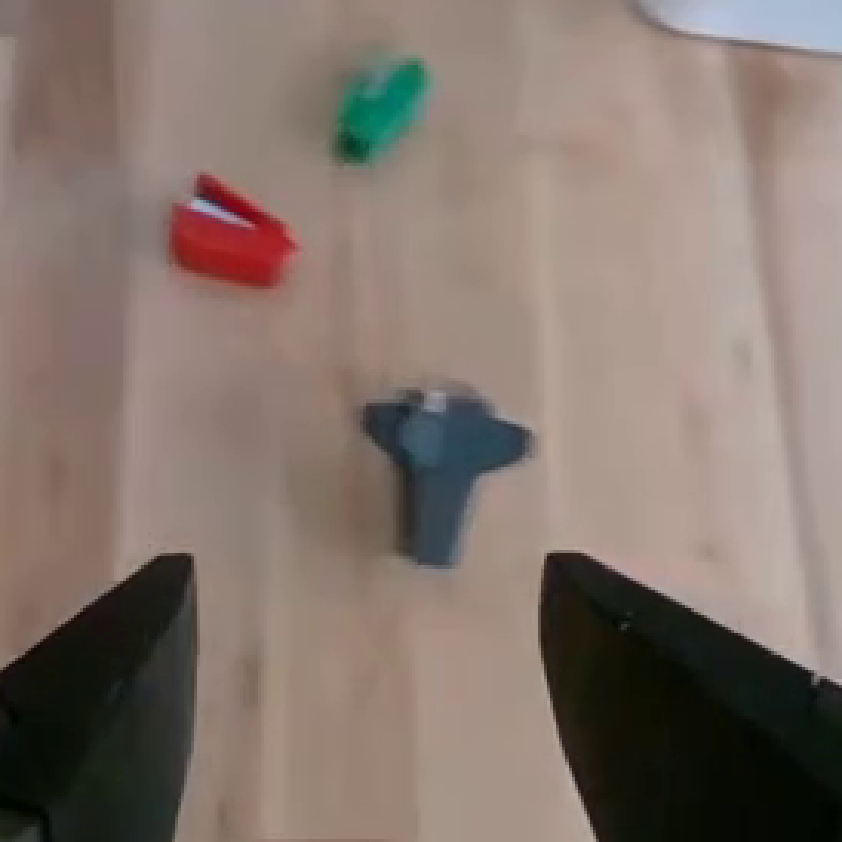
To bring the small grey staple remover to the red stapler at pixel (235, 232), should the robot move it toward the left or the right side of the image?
left

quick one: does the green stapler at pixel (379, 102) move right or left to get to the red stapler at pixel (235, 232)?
left

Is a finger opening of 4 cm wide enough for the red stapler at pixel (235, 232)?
Yes

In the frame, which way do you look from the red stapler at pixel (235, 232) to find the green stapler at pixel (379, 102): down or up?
up

